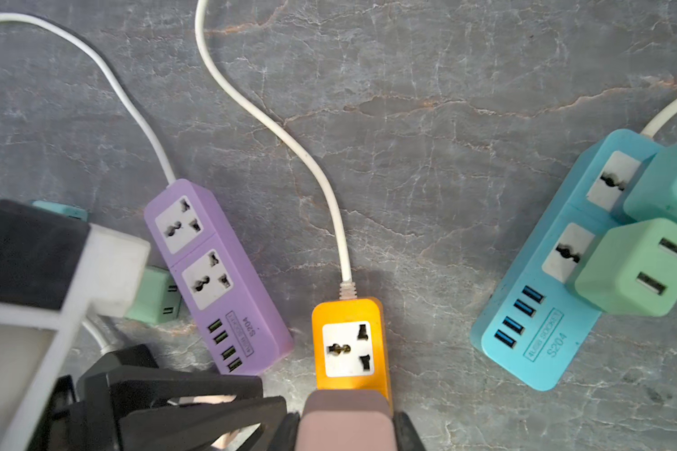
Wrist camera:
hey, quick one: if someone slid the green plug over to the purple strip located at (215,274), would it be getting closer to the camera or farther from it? Farther.
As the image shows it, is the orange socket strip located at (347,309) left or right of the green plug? Left.
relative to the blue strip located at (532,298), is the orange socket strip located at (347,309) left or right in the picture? Left.
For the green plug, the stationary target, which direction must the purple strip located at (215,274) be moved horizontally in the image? Right.
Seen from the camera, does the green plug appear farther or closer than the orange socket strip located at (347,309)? Closer.
